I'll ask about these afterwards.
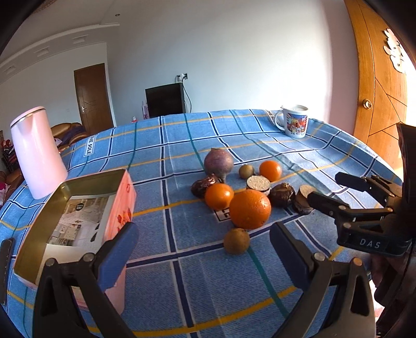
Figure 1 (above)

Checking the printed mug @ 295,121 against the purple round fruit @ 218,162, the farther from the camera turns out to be the printed mug.
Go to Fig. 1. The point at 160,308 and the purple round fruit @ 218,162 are 8.1 in apart.
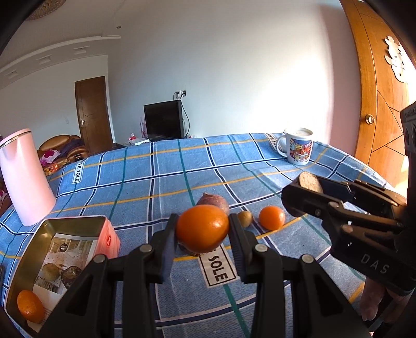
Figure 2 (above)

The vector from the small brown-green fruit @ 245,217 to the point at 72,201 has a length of 15.2 in.
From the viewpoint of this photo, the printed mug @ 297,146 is 15.1 in away.
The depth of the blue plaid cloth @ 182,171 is 15.2 in.
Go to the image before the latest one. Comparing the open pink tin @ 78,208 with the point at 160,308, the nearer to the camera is the point at 160,308.
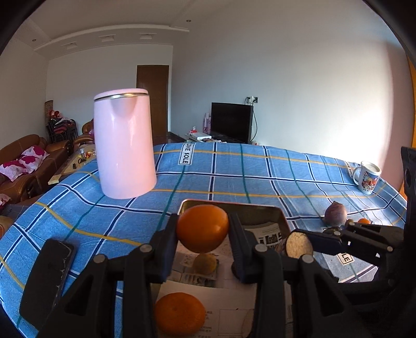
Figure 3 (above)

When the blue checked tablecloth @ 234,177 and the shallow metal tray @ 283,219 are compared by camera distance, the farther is the blue checked tablecloth.
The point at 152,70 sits 132.8 in from the camera.
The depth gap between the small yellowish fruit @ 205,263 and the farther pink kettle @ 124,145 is 4.1 in.
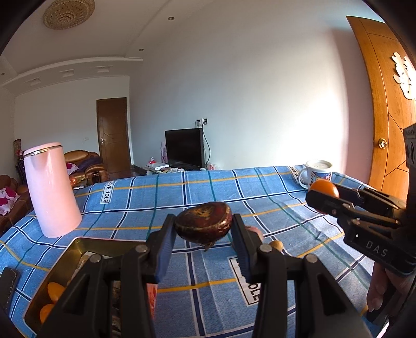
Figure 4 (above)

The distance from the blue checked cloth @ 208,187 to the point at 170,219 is 13.4 in.
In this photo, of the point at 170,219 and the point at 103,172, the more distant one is the point at 103,172.
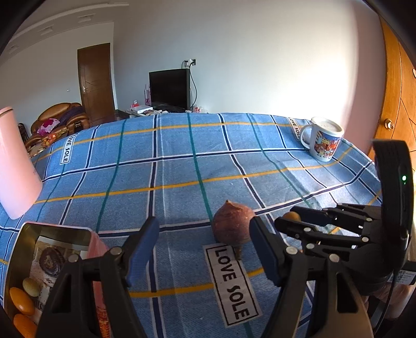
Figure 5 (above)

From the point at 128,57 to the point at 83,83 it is 56.5 in.
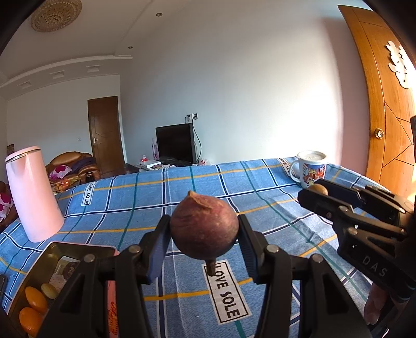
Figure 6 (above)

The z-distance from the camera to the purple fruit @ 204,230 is 3.4 in.
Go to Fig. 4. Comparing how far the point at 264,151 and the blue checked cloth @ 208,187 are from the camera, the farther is the point at 264,151.
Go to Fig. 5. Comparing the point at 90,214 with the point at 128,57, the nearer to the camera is the point at 90,214.
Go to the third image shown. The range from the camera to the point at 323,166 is 16.8 in.
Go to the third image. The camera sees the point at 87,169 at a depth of 13.3 in.
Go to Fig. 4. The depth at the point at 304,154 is 41.7 in.
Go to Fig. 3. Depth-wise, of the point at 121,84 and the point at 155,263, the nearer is the point at 155,263.
